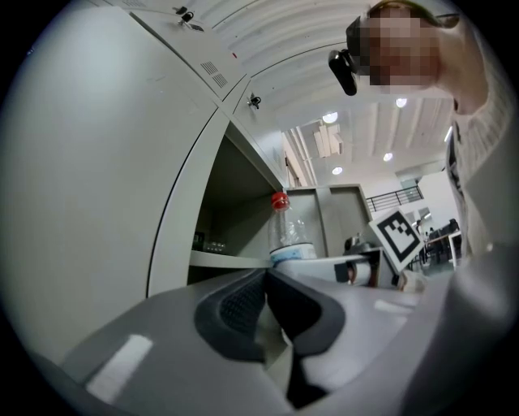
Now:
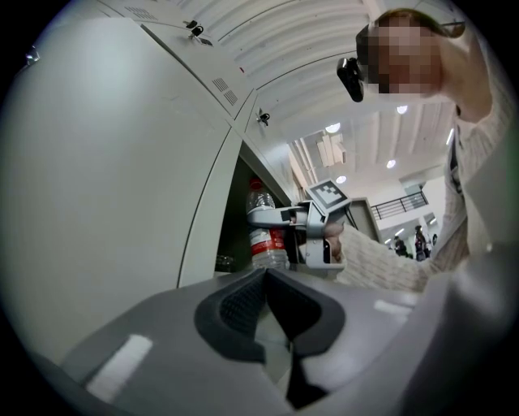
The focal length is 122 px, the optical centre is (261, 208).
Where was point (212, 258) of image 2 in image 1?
[189, 236]
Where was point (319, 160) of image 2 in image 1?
[315, 150]
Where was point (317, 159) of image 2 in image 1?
[313, 150]
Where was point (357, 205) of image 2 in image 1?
[349, 192]
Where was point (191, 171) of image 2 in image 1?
[171, 147]
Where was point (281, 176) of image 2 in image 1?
[273, 161]
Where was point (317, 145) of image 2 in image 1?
[314, 135]
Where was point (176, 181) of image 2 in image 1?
[153, 156]
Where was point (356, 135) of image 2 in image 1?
[353, 126]
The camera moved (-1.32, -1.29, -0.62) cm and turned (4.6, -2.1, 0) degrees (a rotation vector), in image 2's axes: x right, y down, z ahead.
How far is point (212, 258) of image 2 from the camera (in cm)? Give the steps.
Same point in image 1: (189, 236)
Lens distortion: too large to triangulate
Depth ≈ 9.8 cm
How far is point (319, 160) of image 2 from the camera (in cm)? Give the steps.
Same point in image 1: (315, 150)
Lens distortion: too large to triangulate
Depth ≈ 444.2 cm
